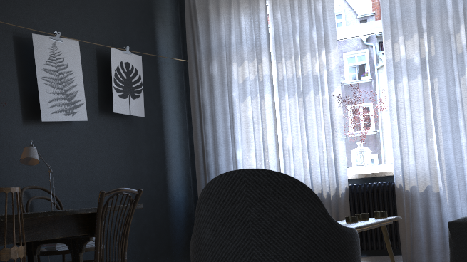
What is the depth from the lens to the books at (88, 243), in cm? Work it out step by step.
Edges: (43, 244), (94, 242)
Physical size across the view ≈ 36.4 cm
Size in pixels = sqrt((94 - 43)^2 + (244 - 242)^2) = 51 px
Focal length ≈ 630 px
Distance = focal length * physical size / size in pixels = 630 * 36.4 / 51 = 449.6 cm
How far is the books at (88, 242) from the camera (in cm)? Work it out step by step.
Edges: (44, 244), (94, 238)
Physical size across the view ≈ 35.7 cm
Size in pixels = sqrt((94 - 44)^2 + (244 - 238)^2) = 50 px
Distance = focal length * physical size / size in pixels = 630 * 35.7 / 50 = 449.8 cm
